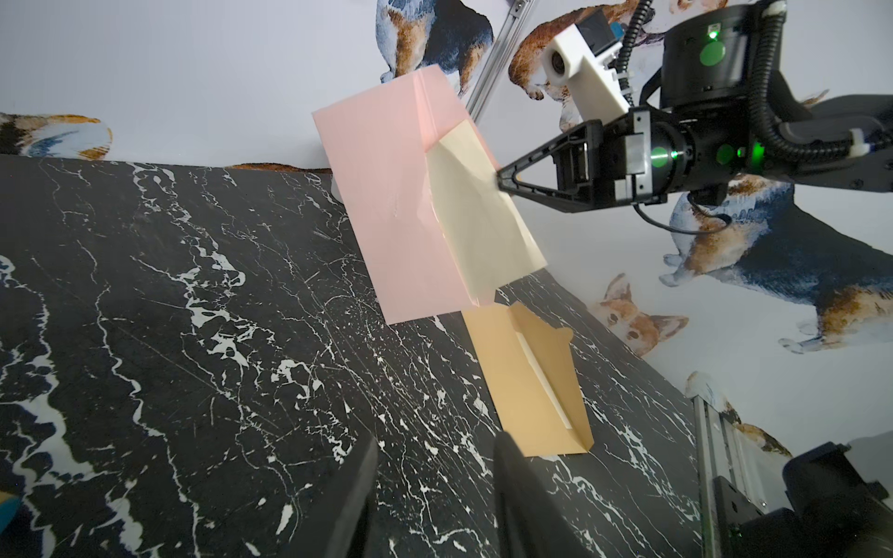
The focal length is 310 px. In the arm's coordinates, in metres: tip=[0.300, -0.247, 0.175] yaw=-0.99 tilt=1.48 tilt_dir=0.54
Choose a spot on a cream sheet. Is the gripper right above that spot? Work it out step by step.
Cream sheet: at (476, 213)
Going straight down, the gripper lands: below the picture
Offset right in the picture ≈ 0.032 m
Offset up in the picture ≈ 0.189 m
Picture right, in the arm's axes = (cos(yaw), sin(yaw)) = (cos(-0.99), sin(-0.99)) = (0.549, -0.836)
Picture up, in the arm's axes = (-sin(yaw), cos(yaw)) = (0.836, 0.549)
Move = offset right · picture right + offset up · picture up = 0.032 · (0.549, -0.836) + 0.189 · (0.836, 0.549) = (0.176, 0.077) m
Target = tip + move = (0.300, -0.247) + (0.176, 0.077) = (0.476, -0.170) m
Distance to move = √(0.176² + 0.077²) = 0.192 m
Lined up (within 0.02 m)? 0.192 ≥ 0.02, so no
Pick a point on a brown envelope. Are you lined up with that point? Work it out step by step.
Brown envelope: at (527, 382)
Going straight down, the gripper lands: below the picture
Offset right in the picture ≈ 0.203 m
Offset up in the picture ≈ 0.211 m
Picture right, in the arm's axes = (cos(yaw), sin(yaw)) = (cos(-0.99), sin(-0.99)) = (0.549, -0.836)
Picture up, in the arm's axes = (-sin(yaw), cos(yaw)) = (0.836, 0.549)
Move = offset right · picture right + offset up · picture up = 0.203 · (0.549, -0.836) + 0.211 · (0.836, 0.549) = (0.288, -0.054) m
Target = tip + move = (0.300, -0.247) + (0.288, -0.054) = (0.588, -0.301) m
Distance to move = √(0.288² + (-0.054)²) = 0.293 m
Lined up (within 0.02 m)? 0.293 ≥ 0.02, so no
